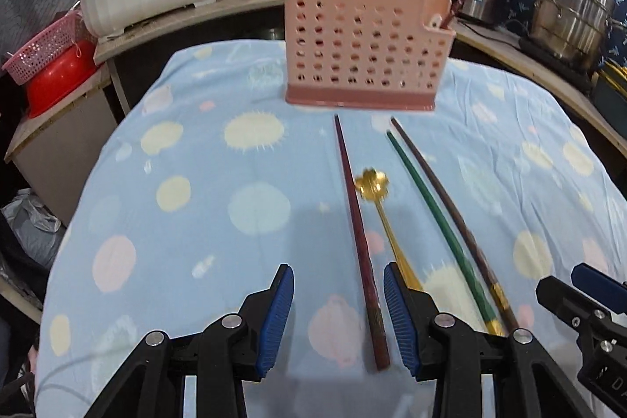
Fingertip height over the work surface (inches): 1.6
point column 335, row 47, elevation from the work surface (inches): 2.7
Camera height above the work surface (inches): 6.4
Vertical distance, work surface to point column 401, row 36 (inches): 3.5
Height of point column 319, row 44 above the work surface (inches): 2.7
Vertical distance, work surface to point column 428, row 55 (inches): 2.8
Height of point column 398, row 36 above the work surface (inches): 3.5
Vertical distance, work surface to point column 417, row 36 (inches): 3.6
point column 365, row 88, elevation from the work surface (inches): 0.9
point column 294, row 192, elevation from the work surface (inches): 0.0
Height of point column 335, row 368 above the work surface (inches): 0.0
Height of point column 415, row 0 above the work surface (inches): 5.2
